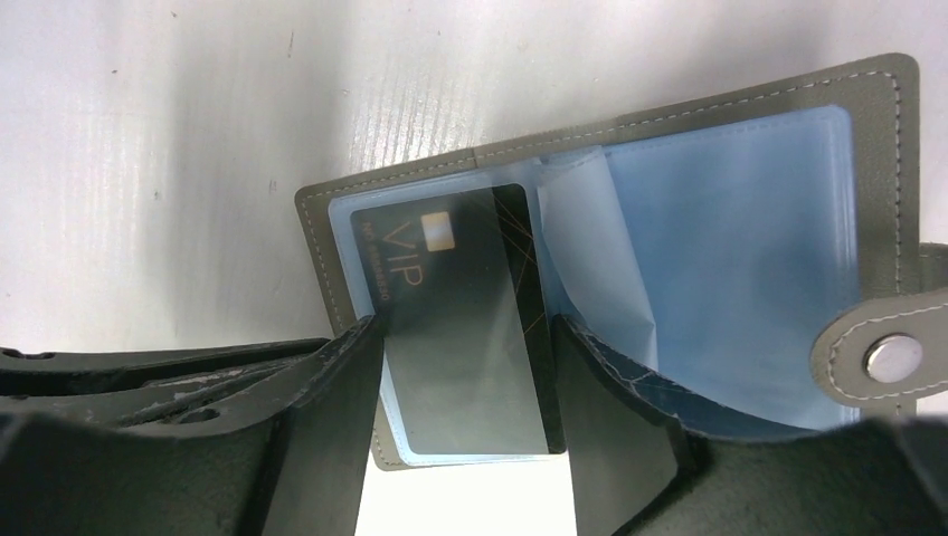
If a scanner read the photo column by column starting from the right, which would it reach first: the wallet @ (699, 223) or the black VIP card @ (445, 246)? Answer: the wallet
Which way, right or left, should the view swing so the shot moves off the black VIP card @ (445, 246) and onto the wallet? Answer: right
